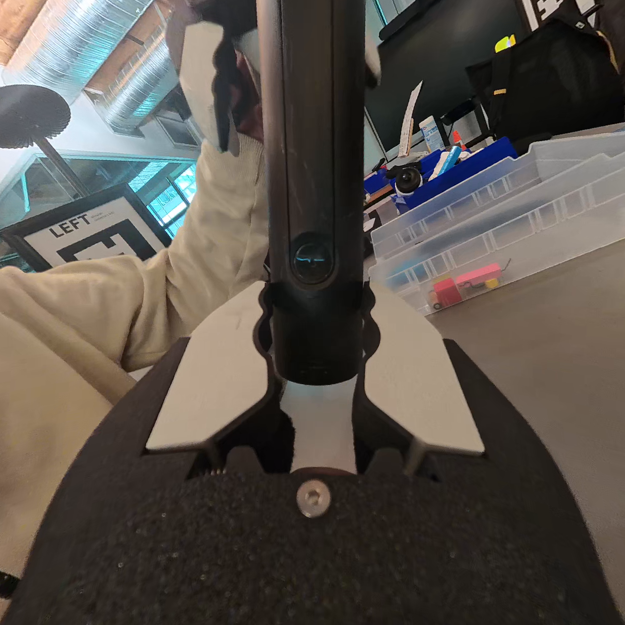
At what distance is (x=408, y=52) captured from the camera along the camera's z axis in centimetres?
287.7

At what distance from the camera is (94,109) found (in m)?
2.994

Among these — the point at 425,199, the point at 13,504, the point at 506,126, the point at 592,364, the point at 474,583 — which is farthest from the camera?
the point at 506,126

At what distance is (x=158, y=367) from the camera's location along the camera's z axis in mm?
81

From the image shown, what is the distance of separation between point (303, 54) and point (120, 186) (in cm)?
70.0

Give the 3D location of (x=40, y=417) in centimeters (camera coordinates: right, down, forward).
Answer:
(-31.2, 12.1, 32.9)

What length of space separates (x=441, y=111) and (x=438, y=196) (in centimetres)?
352.8

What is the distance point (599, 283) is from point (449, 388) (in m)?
0.310

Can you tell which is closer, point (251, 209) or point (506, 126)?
point (251, 209)

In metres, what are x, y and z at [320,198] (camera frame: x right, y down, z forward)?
(0.003, -0.048, 0.116)

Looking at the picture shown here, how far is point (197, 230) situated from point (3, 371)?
10.41 inches

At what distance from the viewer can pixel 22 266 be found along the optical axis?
323.4 centimetres

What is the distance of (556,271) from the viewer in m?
0.312

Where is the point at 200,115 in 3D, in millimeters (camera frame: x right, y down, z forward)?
(-63, -111, 155)

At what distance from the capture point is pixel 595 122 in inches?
43.19

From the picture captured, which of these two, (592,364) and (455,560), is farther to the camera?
(592,364)

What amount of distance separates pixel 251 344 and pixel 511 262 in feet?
1.158

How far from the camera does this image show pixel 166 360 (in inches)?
3.30

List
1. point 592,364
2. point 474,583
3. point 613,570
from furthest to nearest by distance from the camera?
point 592,364, point 613,570, point 474,583

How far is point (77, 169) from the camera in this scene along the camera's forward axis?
338.2cm

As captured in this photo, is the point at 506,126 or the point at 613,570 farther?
the point at 506,126

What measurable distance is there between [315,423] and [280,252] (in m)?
0.255

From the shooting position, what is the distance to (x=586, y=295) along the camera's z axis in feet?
0.855
